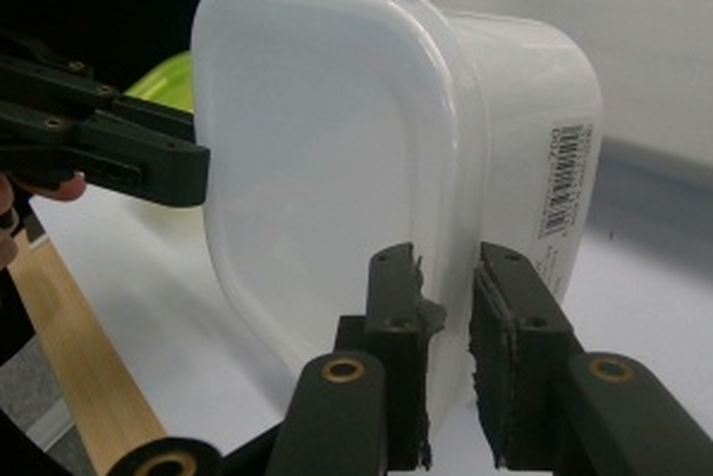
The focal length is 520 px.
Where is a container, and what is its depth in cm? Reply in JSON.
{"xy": [395, 118], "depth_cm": 11.7}
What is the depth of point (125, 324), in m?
0.306
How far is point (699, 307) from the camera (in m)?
0.199
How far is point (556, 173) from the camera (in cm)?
14.2
